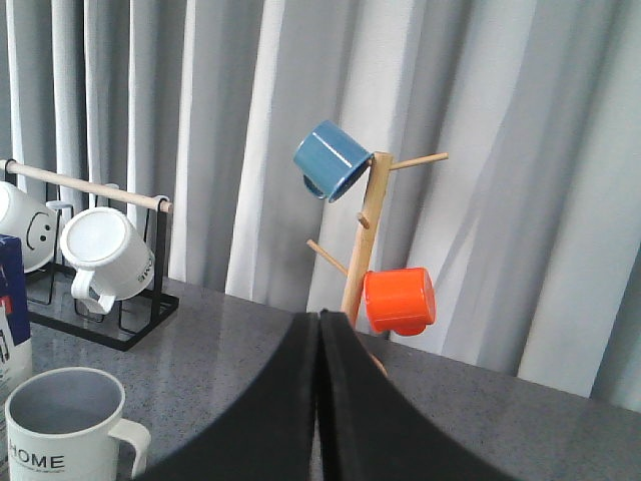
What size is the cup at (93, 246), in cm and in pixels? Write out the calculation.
Real size ≈ 11.4 cm
Edge pixels: (74, 217), (128, 298)
Size in pixels = √((128 - 74)² + (298 - 217)²) = 97 px
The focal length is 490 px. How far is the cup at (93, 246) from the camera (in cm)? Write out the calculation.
Depth = focal length × real size / size in pixels = 490 × 11.4 / 97 = 57.6 cm
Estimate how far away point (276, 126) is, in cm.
68.6
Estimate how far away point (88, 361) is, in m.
0.579
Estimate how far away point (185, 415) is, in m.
0.524
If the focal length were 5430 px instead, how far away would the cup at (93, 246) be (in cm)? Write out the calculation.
Depth = focal length × real size / size in pixels = 5430 × 11.4 / 97 = 638.2 cm
